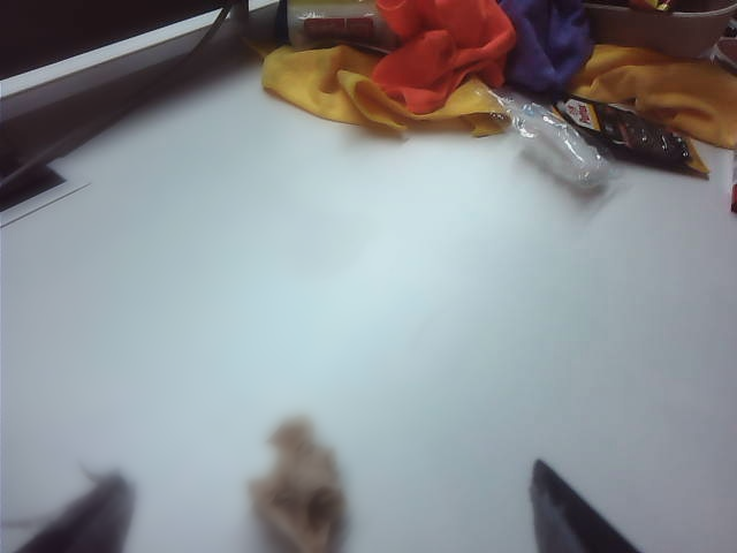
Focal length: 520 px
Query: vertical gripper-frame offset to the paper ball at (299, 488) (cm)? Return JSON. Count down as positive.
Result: {"down_cm": 13}
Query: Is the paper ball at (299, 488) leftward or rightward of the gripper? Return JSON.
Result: {"result": "left"}
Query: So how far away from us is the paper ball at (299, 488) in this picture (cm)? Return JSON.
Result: {"result_cm": 25}
